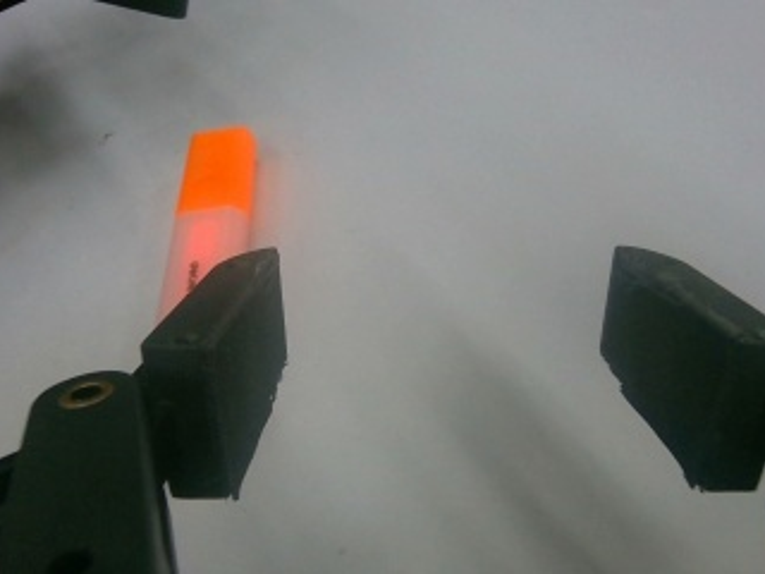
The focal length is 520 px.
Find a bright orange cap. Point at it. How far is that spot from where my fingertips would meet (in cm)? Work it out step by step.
Where the fingertips would meet: at (449, 317), depth: about 11.2 cm
Bright orange cap: at (216, 185), depth: about 17.9 cm
Forward = object depth - fingertip depth = 17.9 - 11.2 = 6.7 cm
Right of the fingertips: about -7.5 cm
Down from the fingertips: about -4.1 cm
Straight-line distance = sqrt(forward^2 + right^2 + down^2) = sqrt(6.7^2 + (-7.5)^2 + (-4.1)^2) = 10.9 cm
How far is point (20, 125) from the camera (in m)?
0.235
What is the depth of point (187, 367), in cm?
6.7
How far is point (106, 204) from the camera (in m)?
0.201
